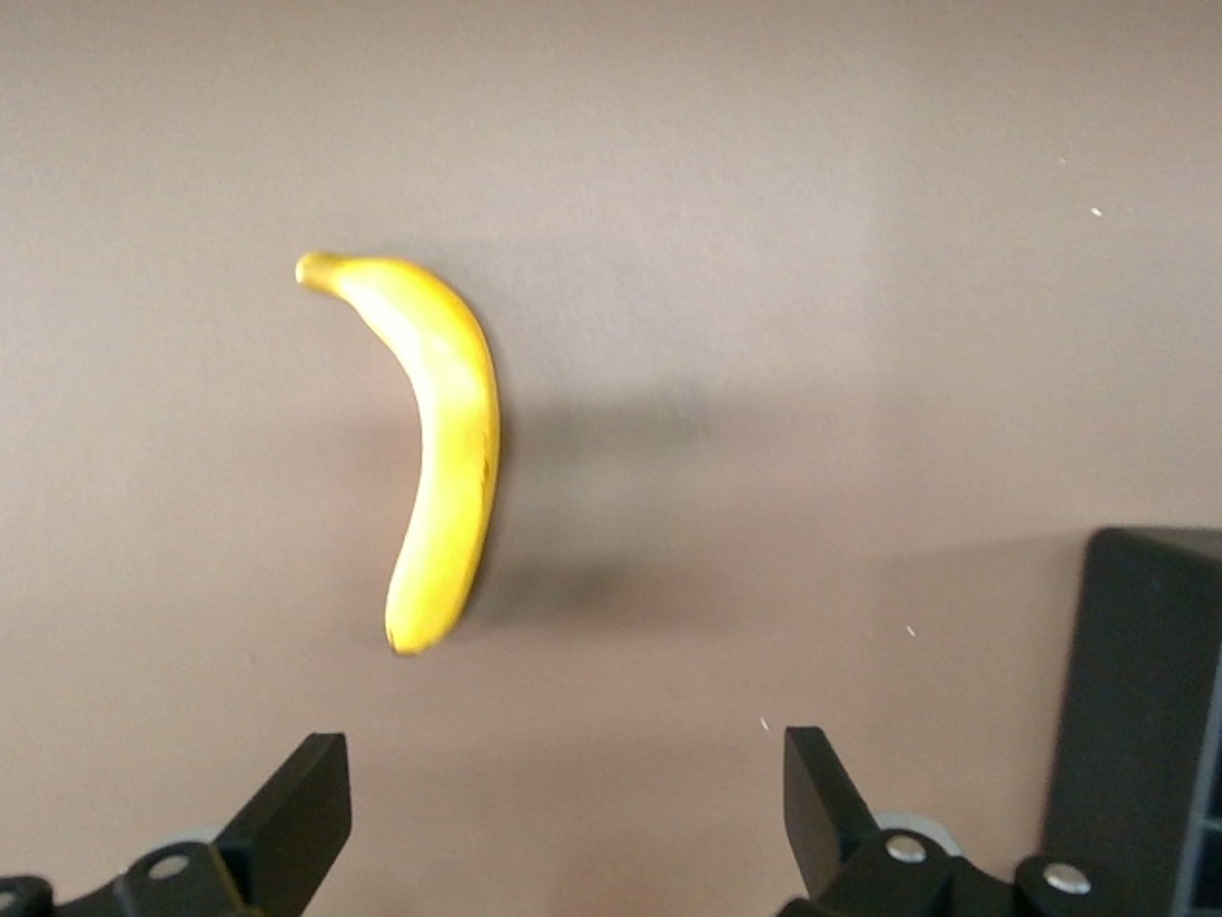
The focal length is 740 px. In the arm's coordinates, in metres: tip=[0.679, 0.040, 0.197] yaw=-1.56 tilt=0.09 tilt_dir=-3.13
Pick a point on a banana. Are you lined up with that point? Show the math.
Banana: pixel (449, 449)
Where the gripper would land: (595, 518)
Offset right in the image ~ -0.062 m
Offset up in the image ~ 0.042 m
Image right, in the arm's axes = (cos(yaw), sin(yaw)) = (cos(-1.56), sin(-1.56)) = (0.011, -1.000)
Image up, in the arm's axes = (-sin(yaw), cos(yaw)) = (1.000, 0.011)
Move = offset right * image right + offset up * image up = -0.062 * (0.011, -1.000) + 0.042 * (1.000, 0.011) = (0.041, 0.062) m
New position = tip + move = (0.679, 0.040) + (0.041, 0.062) = (0.720, 0.102) m
Length of the move = sqrt(0.041**2 + 0.062**2) = 0.074 m
Lined up (within 0.02 m)? 0.074 >= 0.02, so no
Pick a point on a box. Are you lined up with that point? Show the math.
Box: pixel (1146, 726)
Where the gripper would land: (595, 518)
Offset right in the image ~ 0.244 m
Offset up in the image ~ -0.087 m
Image right, in the arm's axes = (cos(yaw), sin(yaw)) = (cos(-1.56), sin(-1.56)) = (0.011, -1.000)
Image up, in the arm's axes = (-sin(yaw), cos(yaw)) = (1.000, 0.011)
Move = offset right * image right + offset up * image up = 0.244 * (0.011, -1.000) + (-0.087) * (1.000, 0.011) = (-0.084, -0.245) m
New position = tip + move = (0.679, 0.040) + (-0.084, -0.245) = (0.595, -0.205) m
Length of the move = sqrt((-0.084)**2 + (-0.245)**2) = 0.259 m
Lined up (within 0.02 m)? 0.259 >= 0.02, so no
